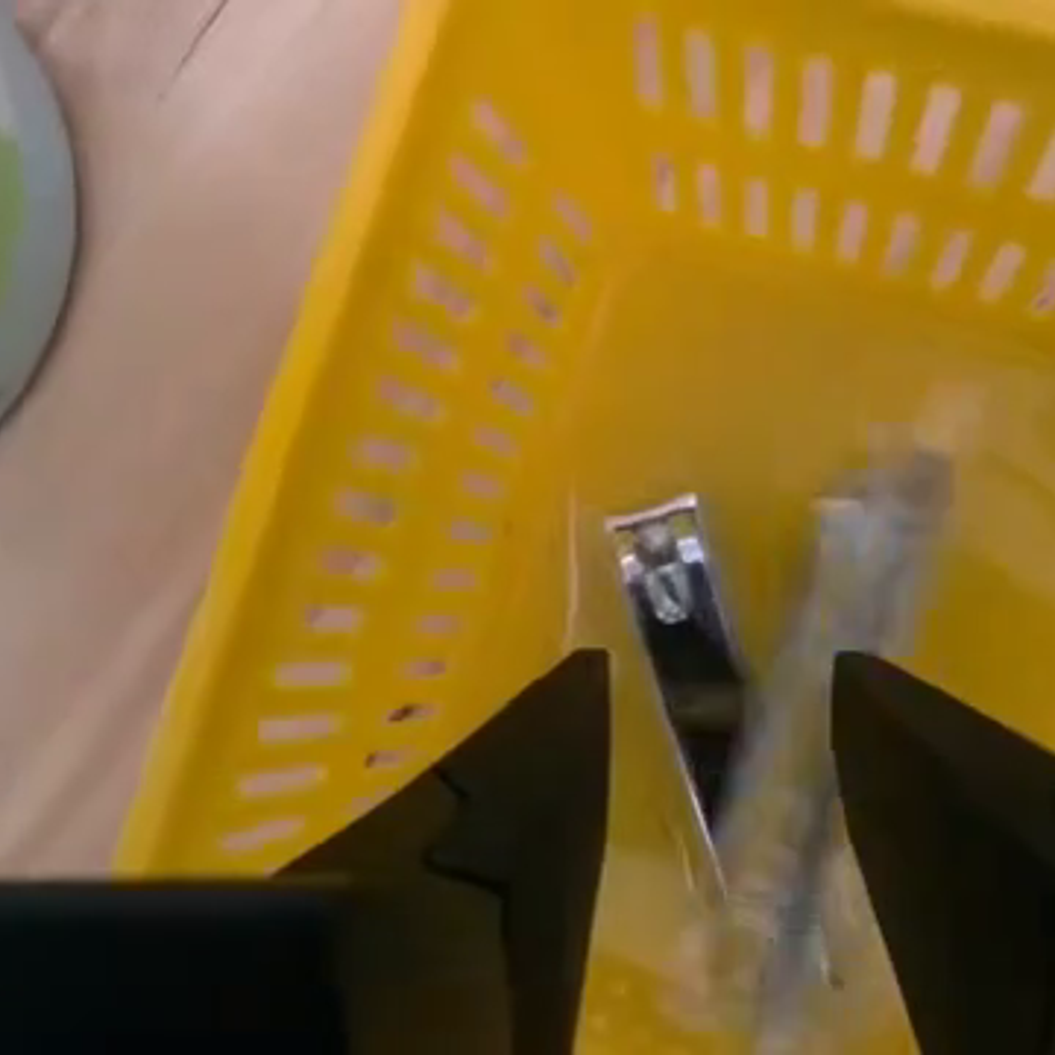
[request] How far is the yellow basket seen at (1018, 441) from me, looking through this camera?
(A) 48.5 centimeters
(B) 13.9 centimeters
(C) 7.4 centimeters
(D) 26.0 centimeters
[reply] B
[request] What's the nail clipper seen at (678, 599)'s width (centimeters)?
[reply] 1.2 centimeters
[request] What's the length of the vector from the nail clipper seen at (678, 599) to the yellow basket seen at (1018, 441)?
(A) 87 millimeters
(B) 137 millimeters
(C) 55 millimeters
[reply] C
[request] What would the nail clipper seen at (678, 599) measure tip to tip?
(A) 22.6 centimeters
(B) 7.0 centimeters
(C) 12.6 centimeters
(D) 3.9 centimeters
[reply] D
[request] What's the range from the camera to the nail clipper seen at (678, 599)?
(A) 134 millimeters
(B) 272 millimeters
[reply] A
